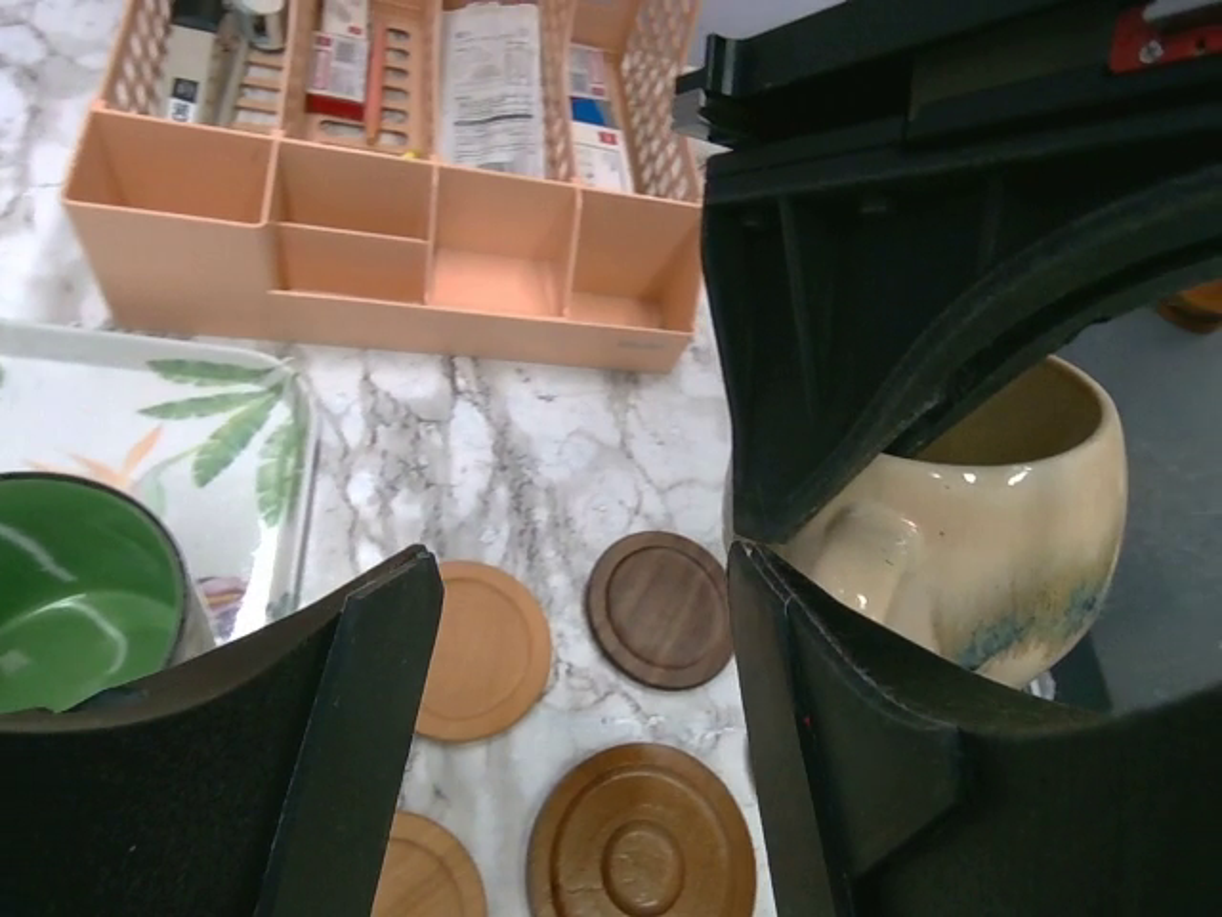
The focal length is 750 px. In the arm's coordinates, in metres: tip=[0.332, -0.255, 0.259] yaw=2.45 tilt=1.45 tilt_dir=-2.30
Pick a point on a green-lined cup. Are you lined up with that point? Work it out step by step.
Green-lined cup: pixel (79, 593)
Where the gripper would land, going straight down: (464, 779)
Error right in the image ≈ -0.172 m
Error up in the image ≈ 0.062 m
Image right, in the arm's axes = (cos(yaw), sin(yaw)) = (cos(2.45), sin(2.45)) = (-0.770, 0.638)
Image up, in the arm's axes = (-sin(yaw), cos(yaw)) = (-0.638, -0.770)
Move = error right * image right + error up * image up = -0.172 * (-0.770, 0.638) + 0.062 * (-0.638, -0.770) = (0.093, -0.157) m
Goal = tip + move = (0.332, -0.255) + (0.093, -0.157) = (0.425, -0.412) m
Length of the move = sqrt(0.093^2 + (-0.157)^2) = 0.182 m
Lined up (within 0.02 m)? 0.182 >= 0.02, so no
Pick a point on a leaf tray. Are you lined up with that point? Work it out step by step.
Leaf tray: pixel (191, 400)
Where the gripper would land, going straight down: (464, 779)
Error right in the image ≈ -0.160 m
Error up in the image ≈ 0.176 m
Image right, in the arm's axes = (cos(yaw), sin(yaw)) = (cos(2.45), sin(2.45)) = (-0.770, 0.638)
Image up, in the arm's axes = (-sin(yaw), cos(yaw)) = (-0.638, -0.770)
Move = error right * image right + error up * image up = -0.160 * (-0.770, 0.638) + 0.176 * (-0.638, -0.770) = (0.011, -0.238) m
Goal = tip + move = (0.332, -0.255) + (0.011, -0.238) = (0.343, -0.493) m
Length of the move = sqrt(0.011^2 + (-0.238)^2) = 0.238 m
Lined up (within 0.02 m)? 0.238 >= 0.02, so no
